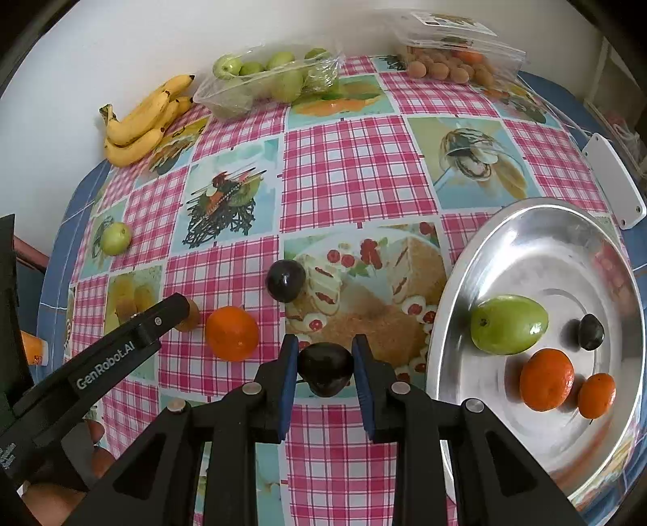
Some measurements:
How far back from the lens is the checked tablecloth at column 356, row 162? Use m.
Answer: Depth: 0.195 meters.
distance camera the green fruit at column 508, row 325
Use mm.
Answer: It's about 105 millimeters away.
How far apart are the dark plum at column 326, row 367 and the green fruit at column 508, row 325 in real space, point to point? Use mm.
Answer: Straight line: 101 millimeters.
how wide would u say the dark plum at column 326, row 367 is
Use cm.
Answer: Somewhere near 2.6 centimeters.
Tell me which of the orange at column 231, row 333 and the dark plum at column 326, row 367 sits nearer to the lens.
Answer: the dark plum
